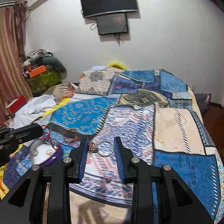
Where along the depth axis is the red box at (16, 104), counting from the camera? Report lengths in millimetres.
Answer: 852 millimetres
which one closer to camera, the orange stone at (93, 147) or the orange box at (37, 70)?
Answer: the orange stone
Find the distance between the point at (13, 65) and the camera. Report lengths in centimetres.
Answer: 108 centimetres
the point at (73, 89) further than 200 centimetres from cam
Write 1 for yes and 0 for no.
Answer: 0
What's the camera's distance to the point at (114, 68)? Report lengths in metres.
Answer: 0.87 metres
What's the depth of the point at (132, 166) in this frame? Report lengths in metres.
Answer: 0.08 metres
